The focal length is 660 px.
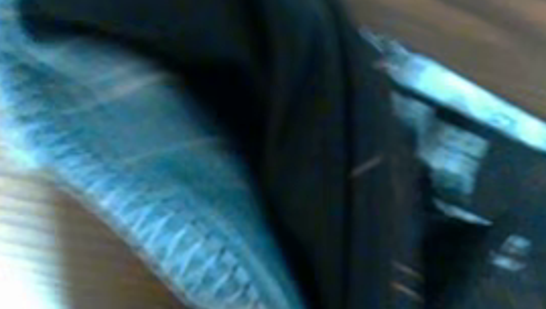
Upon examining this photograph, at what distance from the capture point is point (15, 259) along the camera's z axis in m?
0.20

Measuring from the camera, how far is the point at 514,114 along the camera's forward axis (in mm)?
203

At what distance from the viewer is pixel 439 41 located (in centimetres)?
20.1

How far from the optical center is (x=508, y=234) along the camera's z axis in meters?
0.20

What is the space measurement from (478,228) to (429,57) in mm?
55

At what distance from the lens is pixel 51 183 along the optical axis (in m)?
0.20

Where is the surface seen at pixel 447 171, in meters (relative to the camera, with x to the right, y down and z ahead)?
(0.053, 0.005, 0.197)

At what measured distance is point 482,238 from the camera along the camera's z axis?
0.653 feet

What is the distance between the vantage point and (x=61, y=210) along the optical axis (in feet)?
0.64

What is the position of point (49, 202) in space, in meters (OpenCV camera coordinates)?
(-0.065, 0.014, 0.196)

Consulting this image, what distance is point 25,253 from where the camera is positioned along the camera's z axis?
196mm

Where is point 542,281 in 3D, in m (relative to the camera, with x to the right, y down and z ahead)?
(0.086, 0.040, 0.203)

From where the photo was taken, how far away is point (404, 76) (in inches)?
7.90
